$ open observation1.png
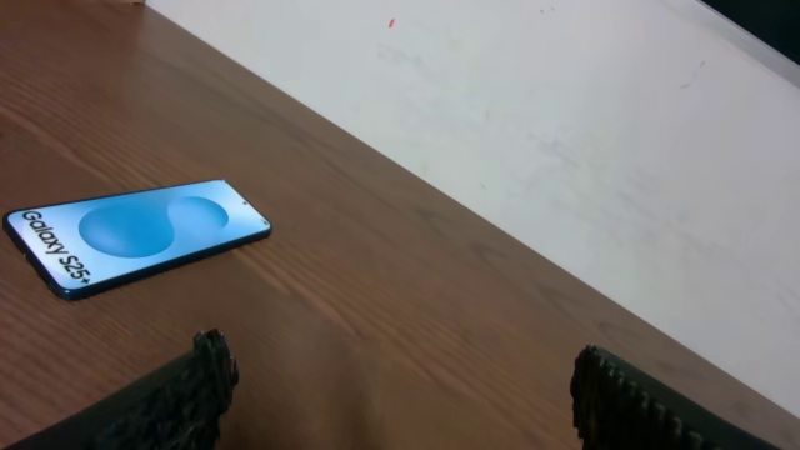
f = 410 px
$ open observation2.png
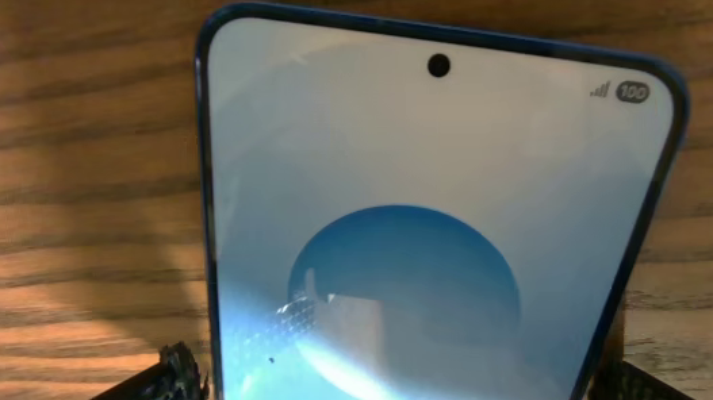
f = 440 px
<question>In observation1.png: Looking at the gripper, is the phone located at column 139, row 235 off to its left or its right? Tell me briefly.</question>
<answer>left</answer>
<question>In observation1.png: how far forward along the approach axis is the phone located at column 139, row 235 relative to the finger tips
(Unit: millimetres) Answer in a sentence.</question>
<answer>The phone located at column 139, row 235 is 179 mm ahead.</answer>
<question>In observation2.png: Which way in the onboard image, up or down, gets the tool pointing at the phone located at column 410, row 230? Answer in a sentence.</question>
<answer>Go up to aim at the phone located at column 410, row 230.</answer>
